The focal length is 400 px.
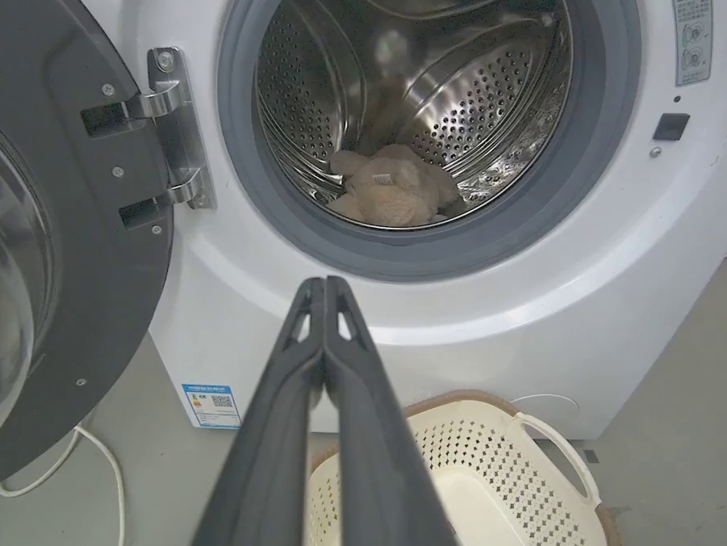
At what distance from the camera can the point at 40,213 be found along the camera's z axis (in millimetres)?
254

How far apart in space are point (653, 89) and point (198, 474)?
699 mm

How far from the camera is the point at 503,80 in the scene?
0.682 meters

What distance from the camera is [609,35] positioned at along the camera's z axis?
0.287 metres

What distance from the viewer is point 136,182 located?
29.0 cm

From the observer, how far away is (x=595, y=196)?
37.4 cm

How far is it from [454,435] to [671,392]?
1.427 feet

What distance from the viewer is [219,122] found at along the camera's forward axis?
33.0 centimetres

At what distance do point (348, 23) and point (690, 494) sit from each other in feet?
2.805

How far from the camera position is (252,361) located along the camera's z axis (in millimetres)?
493

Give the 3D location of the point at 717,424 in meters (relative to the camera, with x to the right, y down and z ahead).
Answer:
(0.568, 0.244, 0.652)

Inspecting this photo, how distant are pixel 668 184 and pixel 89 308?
0.512m

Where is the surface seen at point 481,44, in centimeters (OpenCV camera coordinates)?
(19.2, -37.9, 65.2)

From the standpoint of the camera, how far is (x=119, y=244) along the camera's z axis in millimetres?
300

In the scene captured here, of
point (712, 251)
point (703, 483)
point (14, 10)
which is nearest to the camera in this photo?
point (14, 10)

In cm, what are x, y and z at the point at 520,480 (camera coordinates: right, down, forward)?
(19.5, 26.2, 50.9)

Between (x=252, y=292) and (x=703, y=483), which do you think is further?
(x=703, y=483)

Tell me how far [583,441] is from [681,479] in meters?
0.134

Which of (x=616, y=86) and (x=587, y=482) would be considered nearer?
(x=616, y=86)

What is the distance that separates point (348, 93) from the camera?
2.201 feet

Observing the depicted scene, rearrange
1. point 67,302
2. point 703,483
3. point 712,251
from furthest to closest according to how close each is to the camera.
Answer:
point 703,483
point 712,251
point 67,302

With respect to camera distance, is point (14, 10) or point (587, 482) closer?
point (14, 10)

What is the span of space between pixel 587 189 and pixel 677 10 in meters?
0.144
